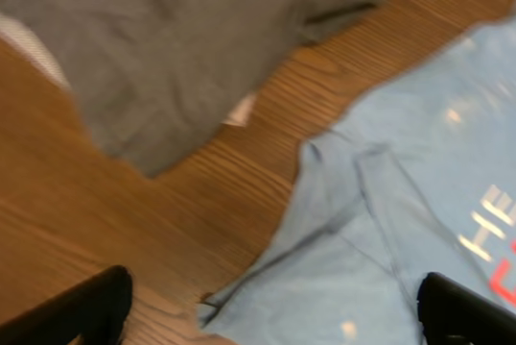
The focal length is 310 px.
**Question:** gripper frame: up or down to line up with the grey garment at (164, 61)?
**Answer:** up

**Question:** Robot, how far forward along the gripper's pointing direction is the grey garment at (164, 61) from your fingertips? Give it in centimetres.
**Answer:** 18.1

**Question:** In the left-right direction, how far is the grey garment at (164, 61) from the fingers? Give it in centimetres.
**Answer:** 8.6 to the left

